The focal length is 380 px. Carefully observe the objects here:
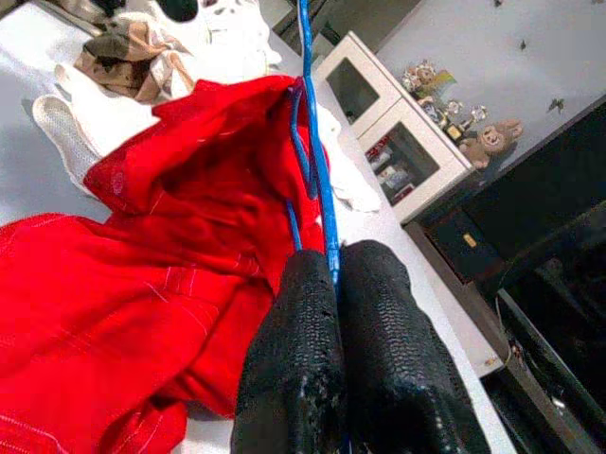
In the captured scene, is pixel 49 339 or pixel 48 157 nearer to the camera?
pixel 49 339

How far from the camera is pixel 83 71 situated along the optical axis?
1.150 ft

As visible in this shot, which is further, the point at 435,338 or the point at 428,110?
the point at 428,110

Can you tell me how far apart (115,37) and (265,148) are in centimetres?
22.7

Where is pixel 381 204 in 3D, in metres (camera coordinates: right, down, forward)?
(0.177, -0.037, 0.845)

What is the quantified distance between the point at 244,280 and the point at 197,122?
0.100m

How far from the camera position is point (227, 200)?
0.226 m

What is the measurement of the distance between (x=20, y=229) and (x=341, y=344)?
183mm

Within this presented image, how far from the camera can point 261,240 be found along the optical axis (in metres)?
0.235

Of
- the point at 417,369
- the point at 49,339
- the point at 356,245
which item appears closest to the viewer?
the point at 417,369

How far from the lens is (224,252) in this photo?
23.3cm

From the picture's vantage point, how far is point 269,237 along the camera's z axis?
0.764ft

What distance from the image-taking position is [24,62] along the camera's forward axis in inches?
12.57

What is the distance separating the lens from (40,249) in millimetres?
181

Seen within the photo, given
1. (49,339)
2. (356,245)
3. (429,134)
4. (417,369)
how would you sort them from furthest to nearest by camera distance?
1. (429,134)
2. (49,339)
3. (356,245)
4. (417,369)

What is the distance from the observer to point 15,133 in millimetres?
264

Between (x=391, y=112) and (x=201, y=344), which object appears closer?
(x=201, y=344)

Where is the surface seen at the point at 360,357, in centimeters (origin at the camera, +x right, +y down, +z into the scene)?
(1.0, 2.3, 6.3)

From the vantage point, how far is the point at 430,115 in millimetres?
1354

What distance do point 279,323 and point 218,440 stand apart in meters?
0.199

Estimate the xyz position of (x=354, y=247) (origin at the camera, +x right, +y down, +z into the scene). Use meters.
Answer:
(0.013, 0.006, 0.094)

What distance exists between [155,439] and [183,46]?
0.355m

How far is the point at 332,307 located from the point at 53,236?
172 millimetres
